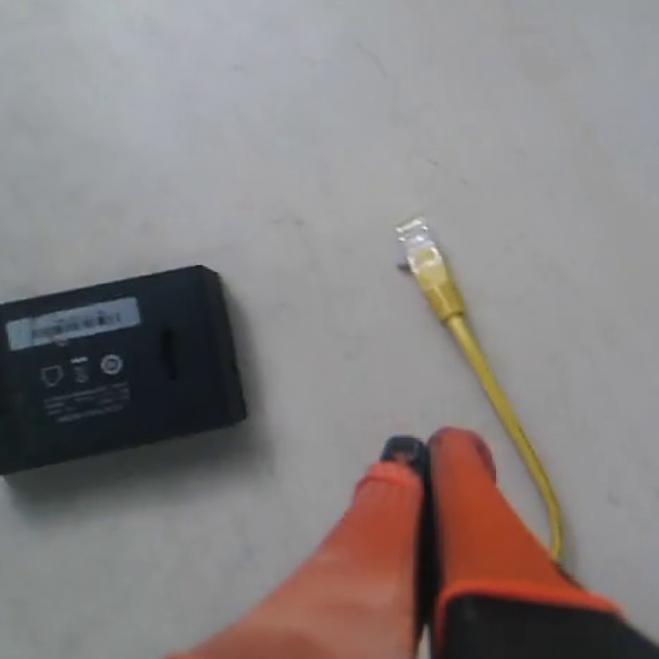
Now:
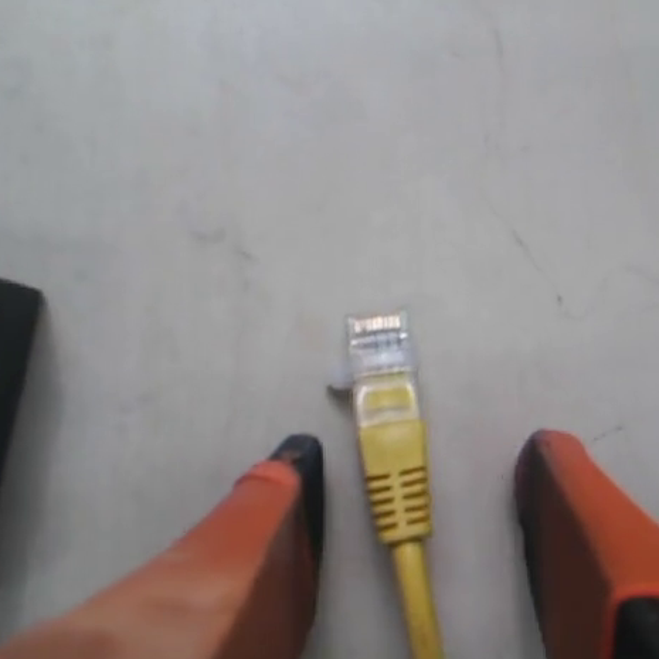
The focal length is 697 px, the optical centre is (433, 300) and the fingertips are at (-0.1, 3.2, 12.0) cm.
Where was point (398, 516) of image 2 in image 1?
[444, 305]
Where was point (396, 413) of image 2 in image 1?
[430, 261]
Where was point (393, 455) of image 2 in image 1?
[433, 279]
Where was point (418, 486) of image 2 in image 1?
[449, 289]
